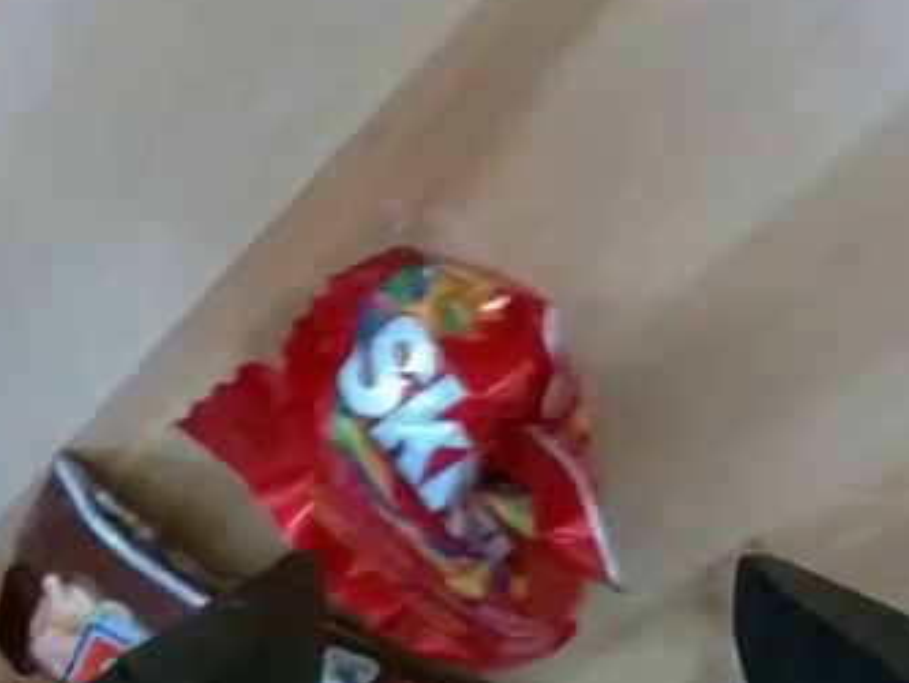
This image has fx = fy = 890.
<question>Next target the crumpled red packet at pixel (432, 457): what gripper-frame move gets the fingertips there in cm?</question>
<answer>left 1.3 centimeters, up 1.6 centimeters, forward 0.4 centimeters</answer>
<question>Is the dark brown bar at pixel (132, 577) less than 13 centimeters from where the fingers end?
(A) Yes
(B) No</question>
<answer>(A) Yes</answer>
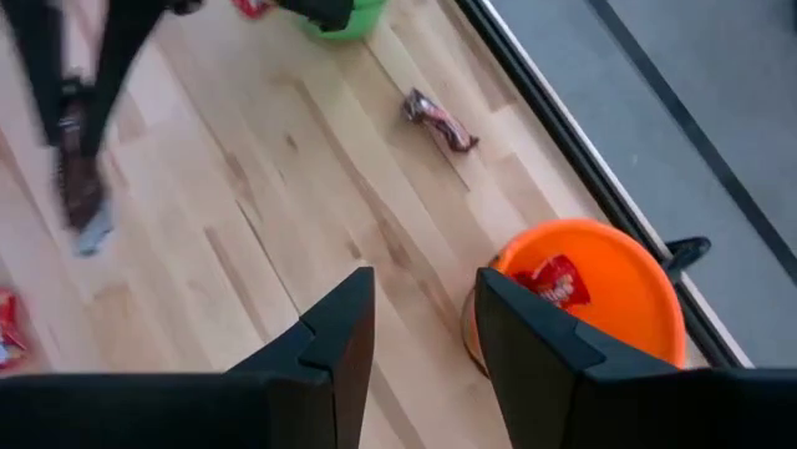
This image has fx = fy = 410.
<question>Next target the brown bar at pixel (438, 121): what gripper-frame move gets the fingertips there?
(A) right 3.6 centimeters, up 0.0 centimeters, forward 37.1 centimeters
(B) left 3.6 centimeters, up 0.0 centimeters, forward 37.1 centimeters</question>
<answer>(A) right 3.6 centimeters, up 0.0 centimeters, forward 37.1 centimeters</answer>
